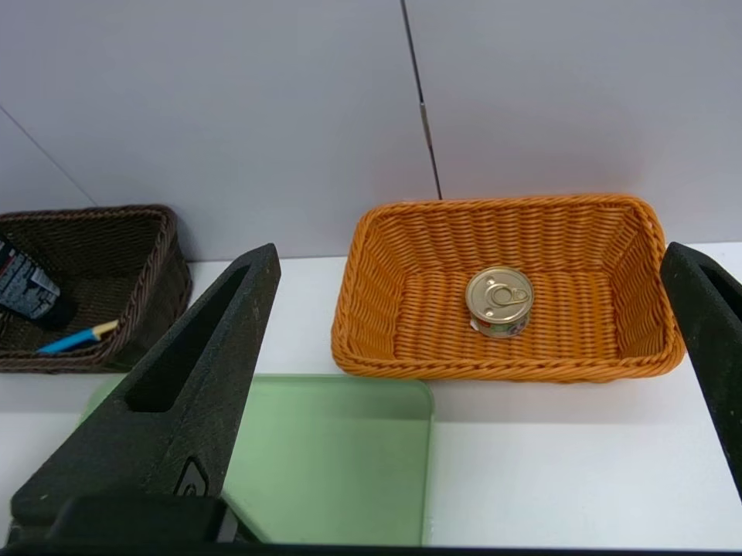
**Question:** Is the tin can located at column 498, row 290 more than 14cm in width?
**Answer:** No

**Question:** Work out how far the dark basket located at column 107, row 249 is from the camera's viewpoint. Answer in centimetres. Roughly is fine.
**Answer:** Roughly 62cm

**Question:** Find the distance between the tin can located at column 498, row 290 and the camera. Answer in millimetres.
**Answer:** Roughly 498mm

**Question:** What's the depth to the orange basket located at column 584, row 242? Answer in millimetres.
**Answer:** Roughly 520mm

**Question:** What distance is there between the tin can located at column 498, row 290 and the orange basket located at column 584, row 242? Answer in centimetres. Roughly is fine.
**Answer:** Roughly 11cm

